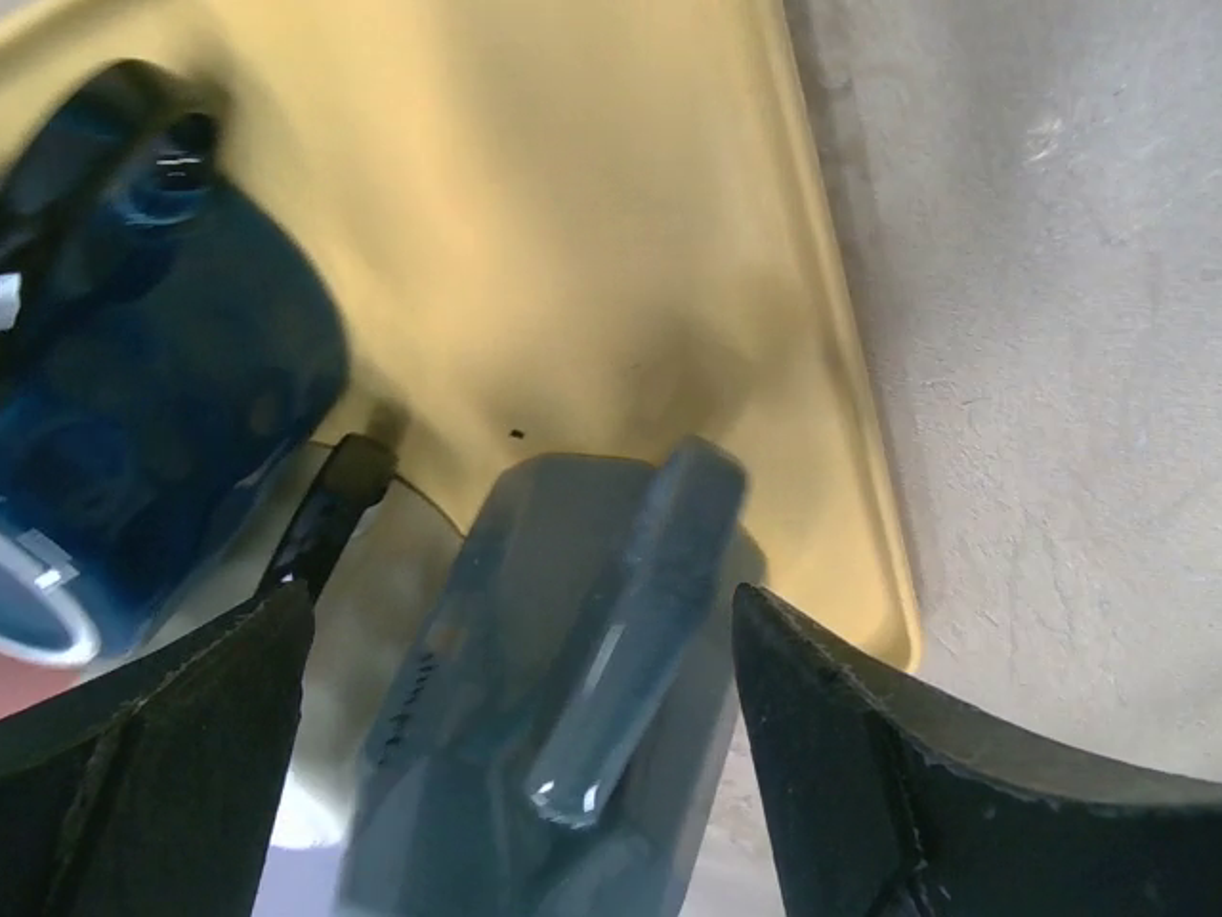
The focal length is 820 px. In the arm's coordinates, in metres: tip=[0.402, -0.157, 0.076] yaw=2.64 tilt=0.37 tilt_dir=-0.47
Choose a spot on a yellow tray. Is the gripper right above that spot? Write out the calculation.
Yellow tray: at (527, 163)
Where the gripper would land: (624, 392)
Gap right in the image ≈ -0.022 m
Gap up in the image ≈ 0.051 m
Image right, in the arm's axes = (cos(yaw), sin(yaw)) = (cos(2.64), sin(2.64)) = (-0.877, 0.481)
Image up, in the arm's axes = (-sin(yaw), cos(yaw)) = (-0.481, -0.877)
Move = gap right · image right + gap up · image up = -0.022 · (-0.877, 0.481) + 0.051 · (-0.481, -0.877) = (-0.005, -0.055) m
Goal = tip + move = (0.402, -0.157) + (-0.005, -0.055) = (0.397, -0.212) m
Distance to move = √((-0.005)² + (-0.055)²) = 0.055 m
Lined up (within 0.02 m)? 0.055 ≥ 0.02, so no
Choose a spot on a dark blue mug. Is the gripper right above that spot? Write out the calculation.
Dark blue mug: at (27, 415)
Where the gripper would land: (624, 392)
Gap right in the image ≈ -0.084 m
Gap up in the image ≈ 0.028 m (measured in the arm's xy plane; from this camera angle, the point appears below the landing spot)
Image right, in the arm's axes = (cos(yaw), sin(yaw)) = (cos(2.64), sin(2.64)) = (-0.877, 0.481)
Image up, in the arm's axes = (-sin(yaw), cos(yaw)) = (-0.481, -0.877)
Move = gap right · image right + gap up · image up = -0.084 · (-0.877, 0.481) + 0.028 · (-0.481, -0.877) = (0.060, -0.065) m
Goal = tip + move = (0.402, -0.157) + (0.060, -0.065) = (0.462, -0.222) m
Distance to move = √(0.060² + (-0.065)²) = 0.088 m
Lined up (within 0.02 m)? 0.088 ≥ 0.02, so no
